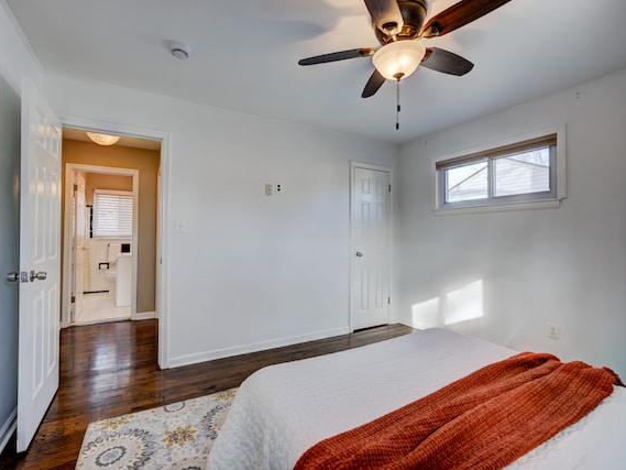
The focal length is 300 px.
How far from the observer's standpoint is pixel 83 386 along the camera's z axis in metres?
2.18

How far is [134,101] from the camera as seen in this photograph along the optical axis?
7.98 feet

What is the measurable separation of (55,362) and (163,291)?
839mm

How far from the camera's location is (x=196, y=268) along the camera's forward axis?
8.76ft

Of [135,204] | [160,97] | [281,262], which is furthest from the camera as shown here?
[135,204]

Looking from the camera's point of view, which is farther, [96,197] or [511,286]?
[96,197]

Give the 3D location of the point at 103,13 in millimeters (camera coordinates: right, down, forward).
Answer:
(-1148, -1213, 1591)

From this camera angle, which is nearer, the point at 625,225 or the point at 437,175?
the point at 625,225

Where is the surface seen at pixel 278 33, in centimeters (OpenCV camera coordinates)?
(-21, -120, 177)

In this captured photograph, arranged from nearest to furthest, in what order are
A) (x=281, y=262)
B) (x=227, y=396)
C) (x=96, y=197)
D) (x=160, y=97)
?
1. (x=227, y=396)
2. (x=160, y=97)
3. (x=281, y=262)
4. (x=96, y=197)

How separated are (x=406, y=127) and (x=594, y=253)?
200 cm

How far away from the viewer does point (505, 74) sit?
225cm

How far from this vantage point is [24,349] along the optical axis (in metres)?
1.50

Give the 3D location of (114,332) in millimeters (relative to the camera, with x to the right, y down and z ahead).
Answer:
(-2332, 1152, 3415)

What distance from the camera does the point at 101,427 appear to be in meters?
1.72

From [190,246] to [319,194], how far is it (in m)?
1.48

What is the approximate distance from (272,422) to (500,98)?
9.91 feet

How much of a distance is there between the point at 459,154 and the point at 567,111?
3.03 feet

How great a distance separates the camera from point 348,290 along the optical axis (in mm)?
3549

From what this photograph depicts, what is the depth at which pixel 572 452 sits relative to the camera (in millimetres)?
870

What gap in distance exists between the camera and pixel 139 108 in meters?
2.45

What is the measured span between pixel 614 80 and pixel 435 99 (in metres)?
1.19

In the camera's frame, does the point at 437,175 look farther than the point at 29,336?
Yes
